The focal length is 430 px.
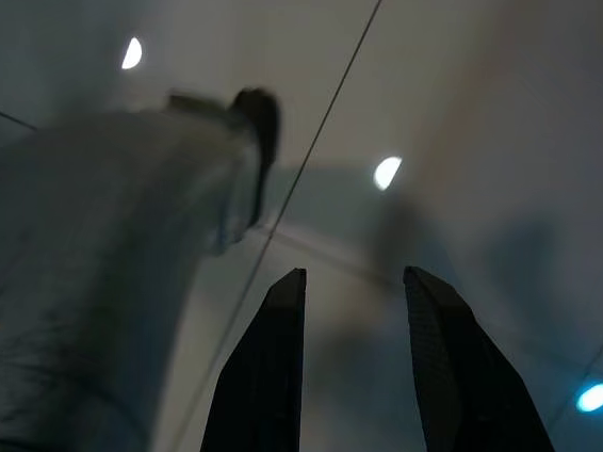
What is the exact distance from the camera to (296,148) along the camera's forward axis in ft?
2.03

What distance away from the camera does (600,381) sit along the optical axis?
755 millimetres

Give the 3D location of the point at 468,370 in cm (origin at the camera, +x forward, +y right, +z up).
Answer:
(7.5, 2.8, -2.5)

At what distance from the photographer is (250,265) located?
2.145 ft

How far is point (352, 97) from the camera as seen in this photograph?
1.988 feet

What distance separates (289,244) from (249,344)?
57.0 cm

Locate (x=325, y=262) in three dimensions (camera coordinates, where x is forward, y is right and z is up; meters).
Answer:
(0.661, 0.035, -0.055)

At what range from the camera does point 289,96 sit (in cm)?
60.2

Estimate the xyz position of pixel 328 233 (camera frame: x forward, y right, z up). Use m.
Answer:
(0.651, 0.040, -0.012)

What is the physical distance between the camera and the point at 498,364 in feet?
0.25

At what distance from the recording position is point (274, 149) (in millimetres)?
623

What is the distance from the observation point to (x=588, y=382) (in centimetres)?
75.6

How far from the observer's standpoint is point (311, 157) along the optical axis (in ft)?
2.06
